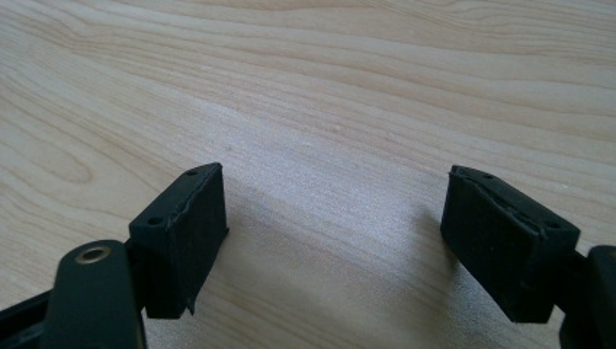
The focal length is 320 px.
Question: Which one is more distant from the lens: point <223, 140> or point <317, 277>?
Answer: point <223, 140>

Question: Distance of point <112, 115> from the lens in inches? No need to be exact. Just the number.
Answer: 5

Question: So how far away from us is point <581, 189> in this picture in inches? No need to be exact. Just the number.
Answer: 4

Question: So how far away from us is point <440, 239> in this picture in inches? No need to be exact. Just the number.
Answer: 4

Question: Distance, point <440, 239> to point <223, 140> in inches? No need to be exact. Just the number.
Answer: 3

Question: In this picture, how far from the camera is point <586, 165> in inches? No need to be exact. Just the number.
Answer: 5

